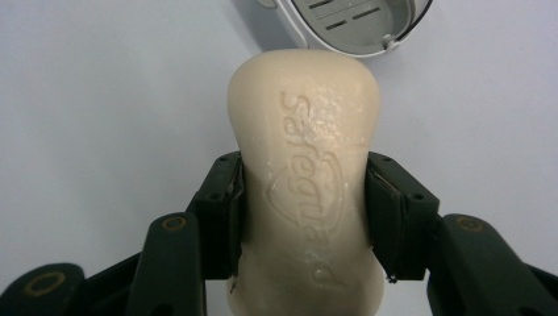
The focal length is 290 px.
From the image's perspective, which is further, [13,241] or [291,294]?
[13,241]

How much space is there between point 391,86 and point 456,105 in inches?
2.04

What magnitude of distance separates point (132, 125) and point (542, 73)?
310 millimetres

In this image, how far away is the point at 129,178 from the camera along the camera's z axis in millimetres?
194

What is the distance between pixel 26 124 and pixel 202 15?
0.142 m

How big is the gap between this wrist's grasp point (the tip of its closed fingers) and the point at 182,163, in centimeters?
11.3

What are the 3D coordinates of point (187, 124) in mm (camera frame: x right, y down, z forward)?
(-63, -24, 199)

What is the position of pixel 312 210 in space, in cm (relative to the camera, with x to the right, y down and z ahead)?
(0.8, 1.2, 7.0)

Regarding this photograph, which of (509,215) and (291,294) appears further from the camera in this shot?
(509,215)

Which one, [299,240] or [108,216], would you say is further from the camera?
[108,216]

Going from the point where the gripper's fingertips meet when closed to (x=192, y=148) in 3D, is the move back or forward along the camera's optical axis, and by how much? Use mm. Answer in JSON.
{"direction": "forward", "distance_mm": 86}

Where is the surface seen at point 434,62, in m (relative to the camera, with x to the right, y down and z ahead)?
(0.119, -0.073, 0.214)

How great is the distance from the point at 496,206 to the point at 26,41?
1.174ft

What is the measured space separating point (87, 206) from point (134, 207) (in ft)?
0.103

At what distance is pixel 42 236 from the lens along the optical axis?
18.8 cm

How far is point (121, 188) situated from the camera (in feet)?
0.635

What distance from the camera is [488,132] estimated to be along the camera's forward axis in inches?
8.43

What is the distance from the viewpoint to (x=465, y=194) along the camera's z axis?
21.0cm

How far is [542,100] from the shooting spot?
21.9 centimetres

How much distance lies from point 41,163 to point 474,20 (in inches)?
13.11

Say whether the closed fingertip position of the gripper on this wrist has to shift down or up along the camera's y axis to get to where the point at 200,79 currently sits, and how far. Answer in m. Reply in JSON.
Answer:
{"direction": "up", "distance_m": 0.064}

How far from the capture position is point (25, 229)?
18.8cm

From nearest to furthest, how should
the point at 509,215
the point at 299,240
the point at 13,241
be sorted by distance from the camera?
the point at 299,240
the point at 13,241
the point at 509,215

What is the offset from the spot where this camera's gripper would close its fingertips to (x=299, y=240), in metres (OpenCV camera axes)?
(-0.004, 0.012, -0.043)

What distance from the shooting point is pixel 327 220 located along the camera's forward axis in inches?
2.75

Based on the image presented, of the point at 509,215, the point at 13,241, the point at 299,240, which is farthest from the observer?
the point at 509,215

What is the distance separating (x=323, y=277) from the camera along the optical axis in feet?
0.227
